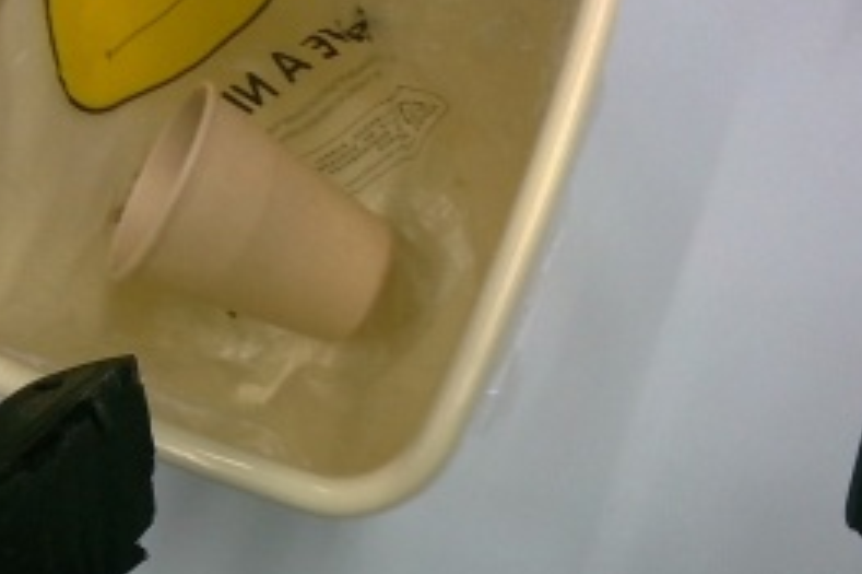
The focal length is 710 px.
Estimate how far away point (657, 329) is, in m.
0.30
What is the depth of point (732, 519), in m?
0.29
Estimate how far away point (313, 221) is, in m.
0.24
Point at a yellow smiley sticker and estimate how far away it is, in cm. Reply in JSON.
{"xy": [155, 24], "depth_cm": 23.2}
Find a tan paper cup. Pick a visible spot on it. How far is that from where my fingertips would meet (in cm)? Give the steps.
Where the fingertips would meet: at (493, 408), depth ≈ 11.4 cm
Tan paper cup: at (254, 224), depth ≈ 22.3 cm
Ahead = object depth - fingertip depth = 22.3 - 11.4 = 10.9 cm
Right of the fingertips ≈ -6.6 cm
Down from the fingertips ≈ -5.0 cm
Total distance = sqrt(ahead^2 + right^2 + down^2) = sqrt(10.9^2 + (-6.6)^2 + (-5.0)^2) = 13.7 cm
